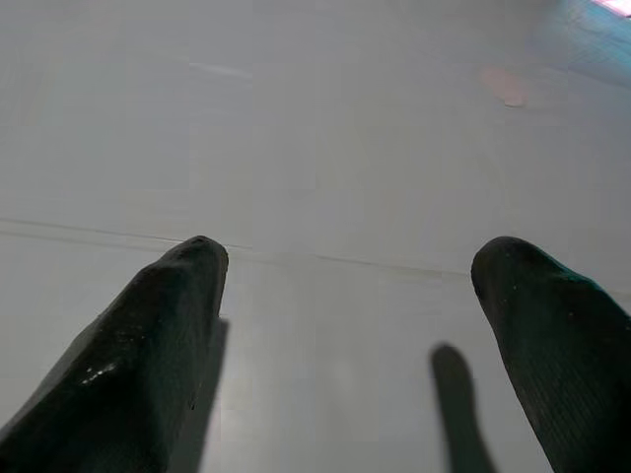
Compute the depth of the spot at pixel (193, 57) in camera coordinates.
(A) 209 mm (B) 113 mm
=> A
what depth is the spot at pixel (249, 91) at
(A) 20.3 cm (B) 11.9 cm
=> A
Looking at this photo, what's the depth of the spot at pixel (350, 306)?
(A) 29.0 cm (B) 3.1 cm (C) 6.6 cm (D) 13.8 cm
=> D
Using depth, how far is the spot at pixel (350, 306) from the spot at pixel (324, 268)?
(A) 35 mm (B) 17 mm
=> B
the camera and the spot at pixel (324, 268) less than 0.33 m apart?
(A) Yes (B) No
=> A
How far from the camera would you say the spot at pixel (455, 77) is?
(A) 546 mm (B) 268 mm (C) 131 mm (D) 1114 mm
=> B
